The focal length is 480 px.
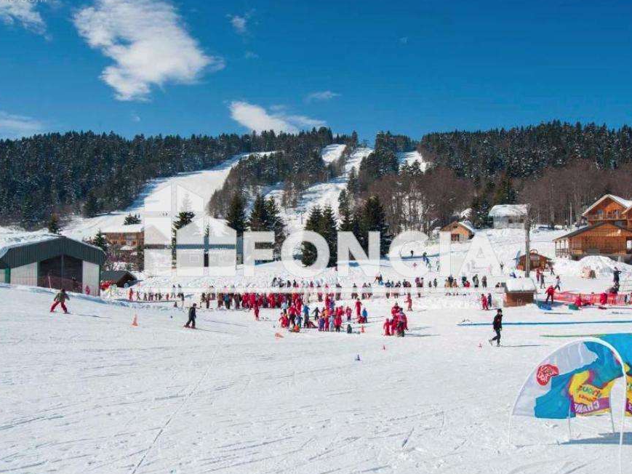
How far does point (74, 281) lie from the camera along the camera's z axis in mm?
28108

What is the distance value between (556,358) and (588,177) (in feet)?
239

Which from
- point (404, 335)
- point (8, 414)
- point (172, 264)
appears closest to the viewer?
point (8, 414)

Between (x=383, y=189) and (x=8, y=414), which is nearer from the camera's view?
(x=8, y=414)

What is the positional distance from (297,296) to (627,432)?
68.9 ft

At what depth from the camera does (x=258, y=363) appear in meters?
12.3

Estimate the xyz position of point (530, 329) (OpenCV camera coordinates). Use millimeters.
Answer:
(8542, 3696, 18626)

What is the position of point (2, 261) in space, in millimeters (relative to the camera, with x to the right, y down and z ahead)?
(-16480, 1300, 25637)

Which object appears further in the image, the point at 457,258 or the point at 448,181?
the point at 448,181

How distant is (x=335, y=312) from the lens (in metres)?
21.4

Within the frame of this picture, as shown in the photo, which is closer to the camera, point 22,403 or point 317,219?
point 22,403

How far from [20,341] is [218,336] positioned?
19.8 feet

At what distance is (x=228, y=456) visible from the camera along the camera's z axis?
6.21m

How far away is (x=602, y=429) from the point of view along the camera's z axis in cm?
741

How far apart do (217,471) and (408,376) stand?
20.9ft

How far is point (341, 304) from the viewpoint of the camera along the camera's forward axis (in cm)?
2817

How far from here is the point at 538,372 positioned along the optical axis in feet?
20.7

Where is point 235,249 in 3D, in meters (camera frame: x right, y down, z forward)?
(-7.69, 1.24, 45.83)

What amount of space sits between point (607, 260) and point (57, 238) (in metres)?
39.7

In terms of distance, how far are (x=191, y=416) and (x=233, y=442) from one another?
1.43 meters

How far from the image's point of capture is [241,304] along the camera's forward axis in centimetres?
2864

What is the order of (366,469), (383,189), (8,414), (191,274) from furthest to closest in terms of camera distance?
(383,189) → (191,274) → (8,414) → (366,469)

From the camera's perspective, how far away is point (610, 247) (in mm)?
43505
